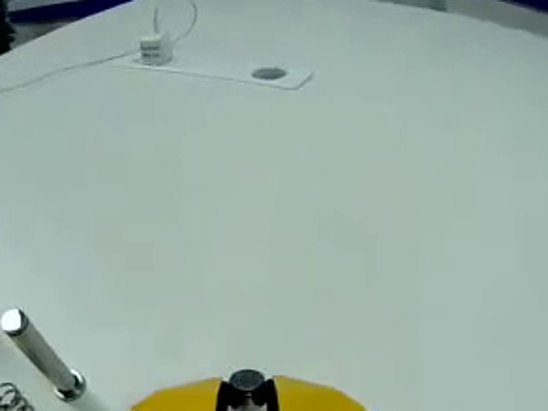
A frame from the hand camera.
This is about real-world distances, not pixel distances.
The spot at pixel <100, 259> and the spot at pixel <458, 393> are 212 mm apart.
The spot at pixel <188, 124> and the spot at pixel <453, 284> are 264 mm apart.
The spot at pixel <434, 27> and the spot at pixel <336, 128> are 482 mm apart.
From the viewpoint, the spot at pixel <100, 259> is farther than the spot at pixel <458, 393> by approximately 71 mm.
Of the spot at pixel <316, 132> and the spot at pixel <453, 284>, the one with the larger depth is the spot at pixel <316, 132>.
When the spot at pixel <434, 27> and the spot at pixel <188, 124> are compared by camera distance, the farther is the spot at pixel <434, 27>.
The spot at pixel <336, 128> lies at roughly 342 mm from the camera.
